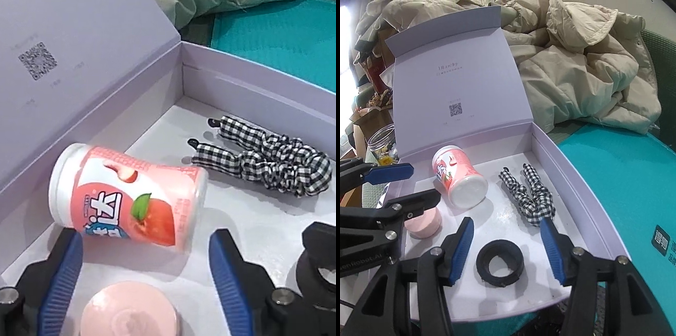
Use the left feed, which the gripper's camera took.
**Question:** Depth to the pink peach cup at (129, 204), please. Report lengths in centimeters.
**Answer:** About 16.1 cm.

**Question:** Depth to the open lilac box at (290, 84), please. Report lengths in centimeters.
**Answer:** About 20.3 cm.

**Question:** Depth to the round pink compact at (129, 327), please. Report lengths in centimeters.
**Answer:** About 13.8 cm.

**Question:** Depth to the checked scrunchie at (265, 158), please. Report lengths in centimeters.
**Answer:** About 20.4 cm.

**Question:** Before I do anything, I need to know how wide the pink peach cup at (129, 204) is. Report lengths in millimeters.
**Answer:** About 44 mm.

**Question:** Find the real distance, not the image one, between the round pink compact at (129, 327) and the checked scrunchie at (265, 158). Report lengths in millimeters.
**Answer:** About 138 mm.

